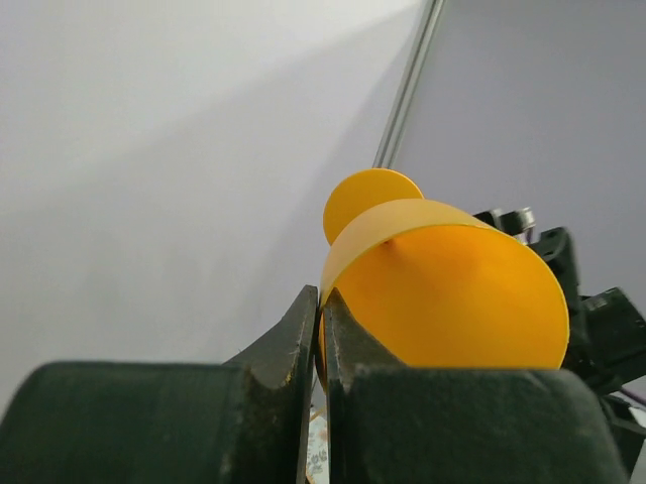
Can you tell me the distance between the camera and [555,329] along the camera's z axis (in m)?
0.129

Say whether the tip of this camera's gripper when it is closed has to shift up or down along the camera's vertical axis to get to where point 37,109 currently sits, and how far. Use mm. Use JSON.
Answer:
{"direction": "up", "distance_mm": 140}

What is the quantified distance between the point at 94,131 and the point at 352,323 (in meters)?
0.389

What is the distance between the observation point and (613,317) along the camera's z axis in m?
0.325

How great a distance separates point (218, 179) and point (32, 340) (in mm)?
280

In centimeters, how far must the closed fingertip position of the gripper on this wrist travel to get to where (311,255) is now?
65.0

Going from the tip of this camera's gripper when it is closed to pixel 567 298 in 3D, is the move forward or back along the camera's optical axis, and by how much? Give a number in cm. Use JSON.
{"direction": "forward", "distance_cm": 12.7}

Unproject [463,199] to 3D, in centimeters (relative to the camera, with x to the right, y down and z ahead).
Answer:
(27.2, -9.5, 77.1)

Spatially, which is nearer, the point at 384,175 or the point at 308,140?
the point at 384,175

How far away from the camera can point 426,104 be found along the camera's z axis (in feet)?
2.659

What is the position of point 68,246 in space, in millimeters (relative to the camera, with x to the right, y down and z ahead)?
(-268, -1, 404)

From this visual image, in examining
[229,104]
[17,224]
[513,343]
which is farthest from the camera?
[229,104]

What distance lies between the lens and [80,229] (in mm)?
408

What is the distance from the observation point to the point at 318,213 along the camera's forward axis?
760mm

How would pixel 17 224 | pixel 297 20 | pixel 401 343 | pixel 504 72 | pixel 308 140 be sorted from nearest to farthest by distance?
pixel 401 343 < pixel 17 224 < pixel 297 20 < pixel 308 140 < pixel 504 72

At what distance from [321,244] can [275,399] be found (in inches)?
30.23

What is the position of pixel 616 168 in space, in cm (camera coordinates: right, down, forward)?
(47.0, -12.7, 62.6)

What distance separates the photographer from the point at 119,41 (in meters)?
0.373

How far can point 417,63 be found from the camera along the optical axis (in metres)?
0.807

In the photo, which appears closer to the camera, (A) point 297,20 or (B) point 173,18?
(B) point 173,18

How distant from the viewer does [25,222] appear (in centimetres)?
36.4

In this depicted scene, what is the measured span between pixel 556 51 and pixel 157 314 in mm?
773

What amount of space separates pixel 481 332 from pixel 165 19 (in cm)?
42.7

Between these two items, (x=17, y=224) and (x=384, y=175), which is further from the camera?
(x=17, y=224)

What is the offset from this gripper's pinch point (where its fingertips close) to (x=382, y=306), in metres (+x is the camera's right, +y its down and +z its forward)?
(0.030, 0.009, 0.034)

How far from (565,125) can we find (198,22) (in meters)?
0.602

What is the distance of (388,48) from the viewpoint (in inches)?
29.11
